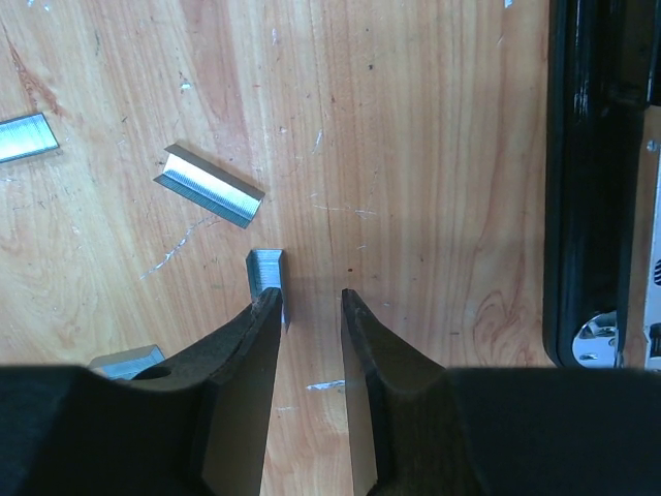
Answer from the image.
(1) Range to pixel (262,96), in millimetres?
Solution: about 128 mm
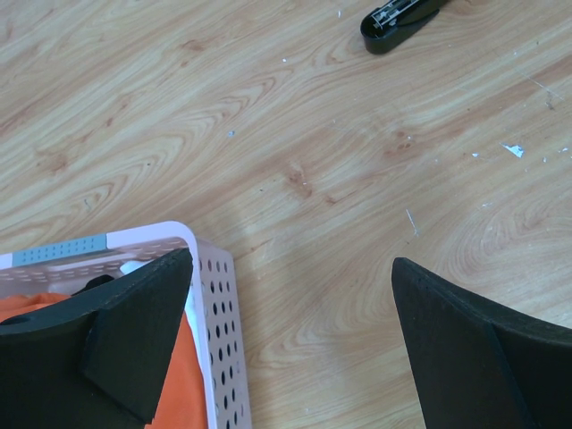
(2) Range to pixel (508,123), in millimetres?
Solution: about 266 mm
